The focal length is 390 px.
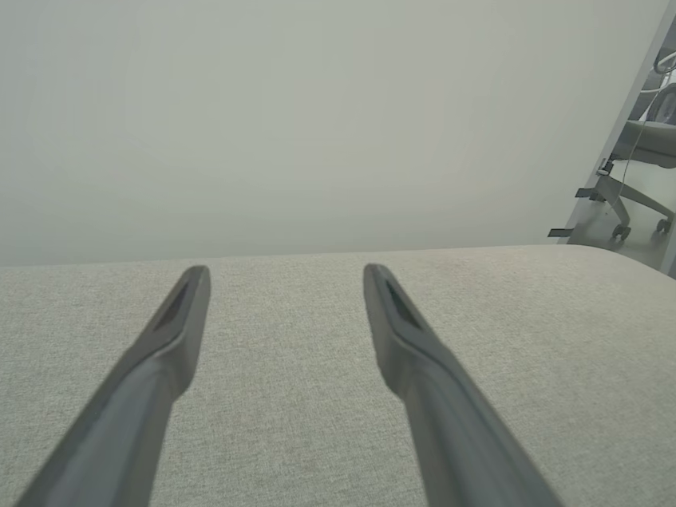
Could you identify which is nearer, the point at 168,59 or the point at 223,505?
the point at 223,505

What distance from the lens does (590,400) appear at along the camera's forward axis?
12.66 inches

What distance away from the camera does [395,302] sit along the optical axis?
0.315 feet

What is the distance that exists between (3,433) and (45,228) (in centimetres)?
45.4

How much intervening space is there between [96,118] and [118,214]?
147mm

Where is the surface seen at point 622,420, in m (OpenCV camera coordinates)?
(0.205, 0.121, 0.312)

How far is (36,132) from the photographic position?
1.532 feet

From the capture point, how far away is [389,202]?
0.713 metres

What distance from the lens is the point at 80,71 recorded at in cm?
45.1

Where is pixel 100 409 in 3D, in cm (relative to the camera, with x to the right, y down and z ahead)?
(-3.9, 2.6, 5.9)

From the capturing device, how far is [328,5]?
0.517 metres

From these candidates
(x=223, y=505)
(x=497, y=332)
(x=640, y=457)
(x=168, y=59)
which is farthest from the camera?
(x=168, y=59)

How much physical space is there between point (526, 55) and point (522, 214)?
0.990 ft

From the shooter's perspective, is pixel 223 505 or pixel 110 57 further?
pixel 110 57

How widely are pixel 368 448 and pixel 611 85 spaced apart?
791 millimetres

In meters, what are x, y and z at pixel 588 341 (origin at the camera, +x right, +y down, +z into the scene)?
(0.228, 0.081, 0.396)

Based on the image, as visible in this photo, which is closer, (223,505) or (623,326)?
(223,505)

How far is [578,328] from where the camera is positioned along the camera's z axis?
1.353 feet

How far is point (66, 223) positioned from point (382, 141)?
1.701ft

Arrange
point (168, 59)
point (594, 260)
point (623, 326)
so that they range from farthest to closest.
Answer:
point (594, 260)
point (168, 59)
point (623, 326)

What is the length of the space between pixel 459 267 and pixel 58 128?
55.7 cm

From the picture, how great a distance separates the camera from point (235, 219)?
633mm

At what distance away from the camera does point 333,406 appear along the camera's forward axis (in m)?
0.262
